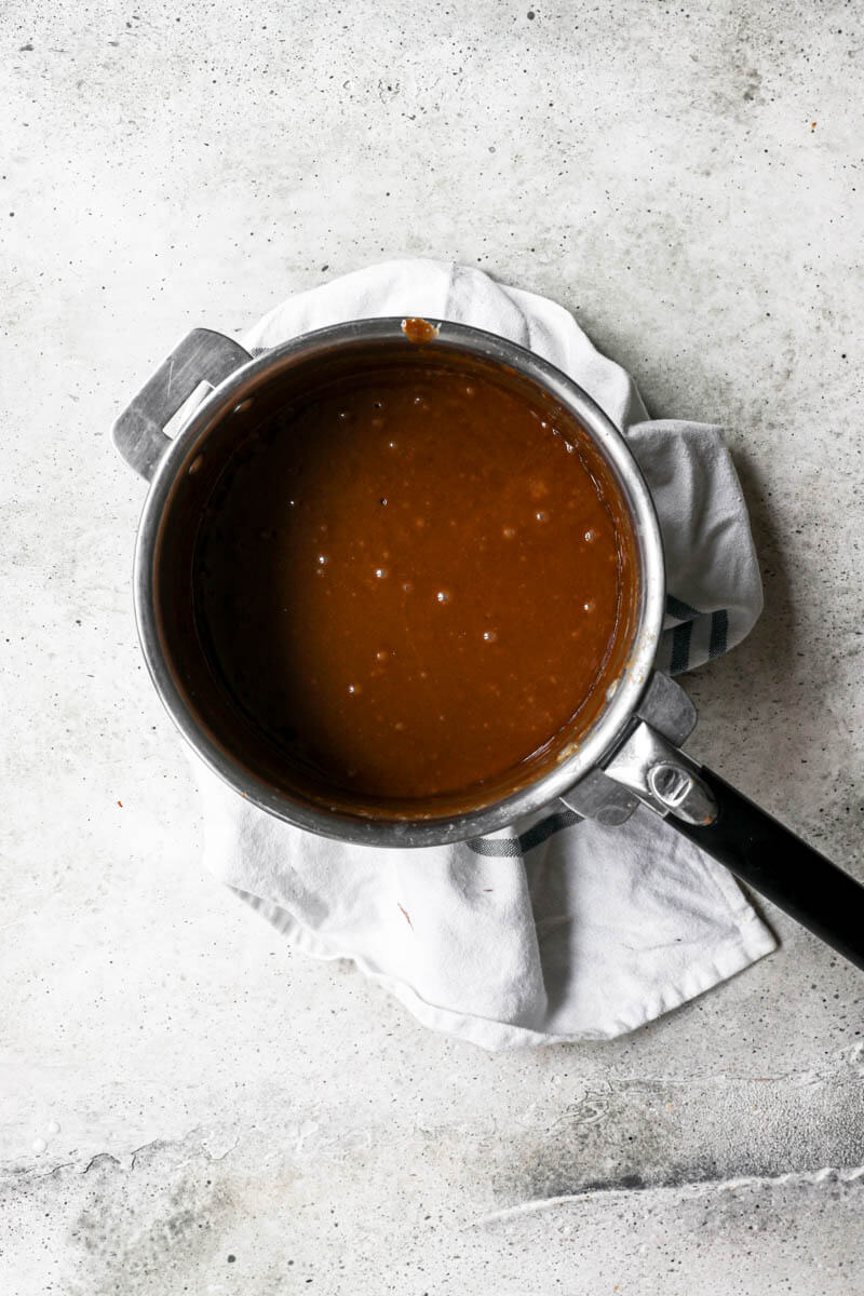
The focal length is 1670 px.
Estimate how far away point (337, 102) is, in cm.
73.4
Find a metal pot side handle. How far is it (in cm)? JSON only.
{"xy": [173, 394], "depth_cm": 60.2}
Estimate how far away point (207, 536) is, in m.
0.633
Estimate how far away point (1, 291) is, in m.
0.743
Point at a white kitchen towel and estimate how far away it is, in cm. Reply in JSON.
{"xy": [551, 869], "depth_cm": 72.8}
